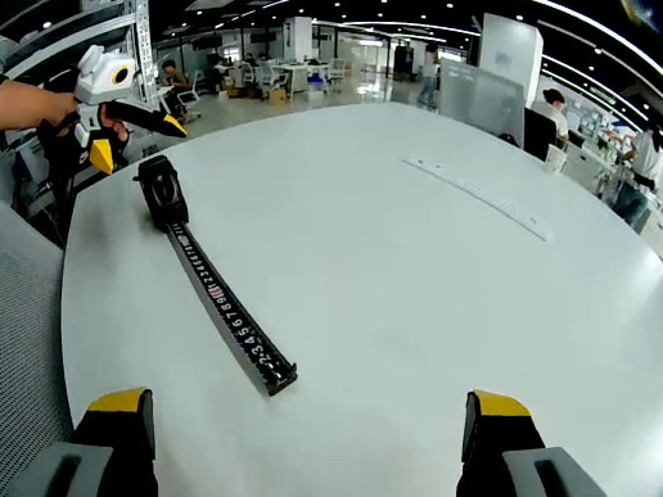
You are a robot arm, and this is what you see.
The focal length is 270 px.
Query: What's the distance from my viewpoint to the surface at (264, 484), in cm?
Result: 11.5 centimetres.
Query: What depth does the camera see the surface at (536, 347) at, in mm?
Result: 186 millimetres.
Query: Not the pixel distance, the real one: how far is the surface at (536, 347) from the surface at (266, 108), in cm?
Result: 394.9 centimetres.
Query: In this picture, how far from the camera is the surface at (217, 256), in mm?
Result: 257 millimetres.
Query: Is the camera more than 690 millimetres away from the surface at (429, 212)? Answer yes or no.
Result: No.
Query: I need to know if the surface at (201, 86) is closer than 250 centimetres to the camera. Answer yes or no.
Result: No.
